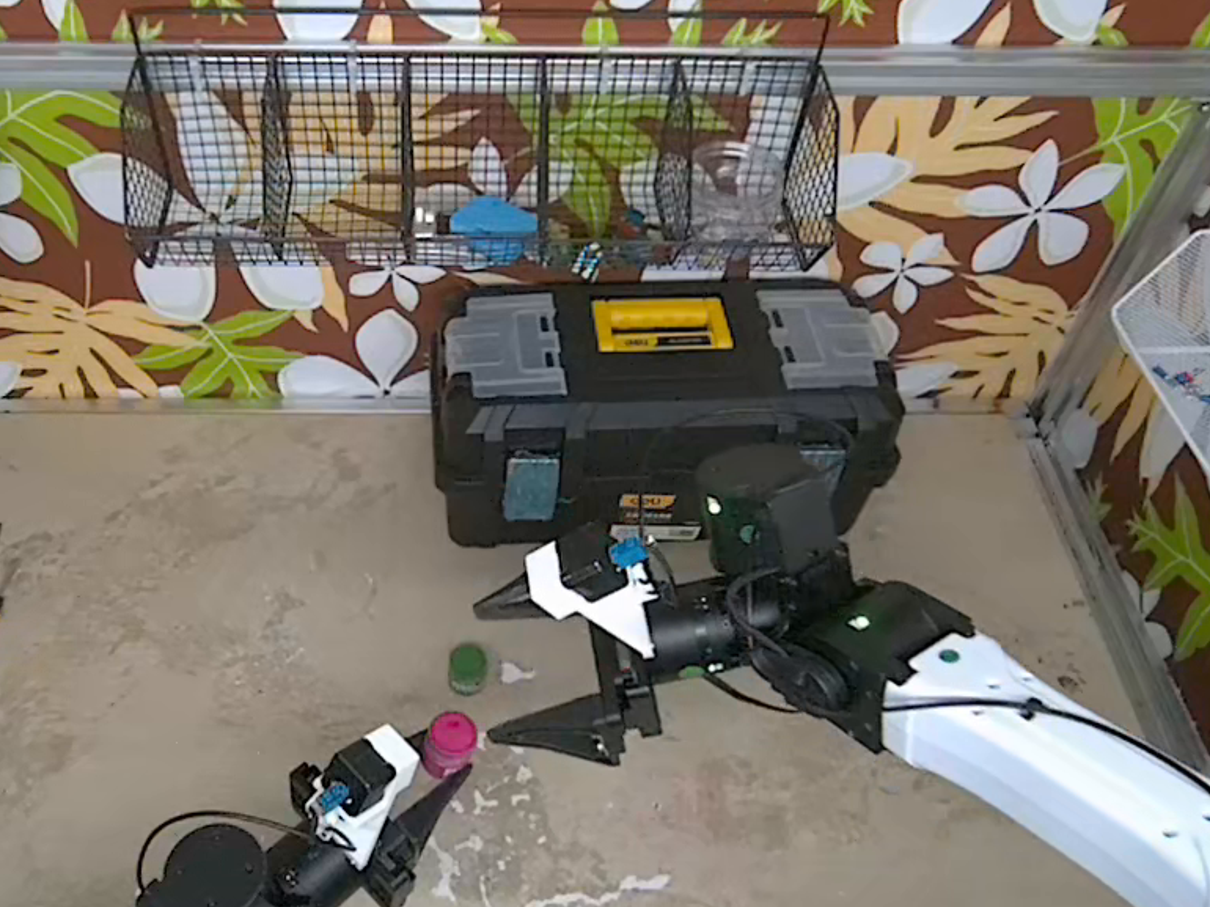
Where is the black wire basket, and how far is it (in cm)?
(415, 140), 99.1 cm
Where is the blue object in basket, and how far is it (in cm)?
(502, 230), 95.9 cm
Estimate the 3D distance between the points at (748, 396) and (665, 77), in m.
0.273
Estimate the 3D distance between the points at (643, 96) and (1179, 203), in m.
0.520
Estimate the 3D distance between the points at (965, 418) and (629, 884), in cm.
68.4
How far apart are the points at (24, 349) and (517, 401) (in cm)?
56.3
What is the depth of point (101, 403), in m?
1.279
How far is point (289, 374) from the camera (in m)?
1.251
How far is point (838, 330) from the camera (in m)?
1.059
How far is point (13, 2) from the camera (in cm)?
92.4
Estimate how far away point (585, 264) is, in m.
0.958
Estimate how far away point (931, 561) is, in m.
1.110
